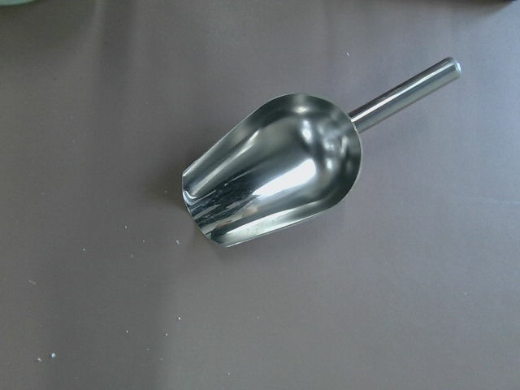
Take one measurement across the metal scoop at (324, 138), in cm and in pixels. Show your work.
Actual span ≈ 23.7 cm
Endpoints: (193, 217), (455, 61)
Span in pixels = √((455 - 193)² + (217 - 61)²) = 305 px
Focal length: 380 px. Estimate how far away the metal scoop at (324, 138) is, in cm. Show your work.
Distance from the camera = focal length × actual span / span in pixels = 380 × 23.7 / 305 = 29.5 cm
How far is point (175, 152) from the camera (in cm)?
31.8
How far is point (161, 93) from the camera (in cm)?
31.9
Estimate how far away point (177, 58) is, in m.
0.323
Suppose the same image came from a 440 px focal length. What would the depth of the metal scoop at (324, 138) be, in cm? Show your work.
Distance from the camera = focal length × actual span / span in pixels = 440 × 23.7 / 305 = 34.2 cm
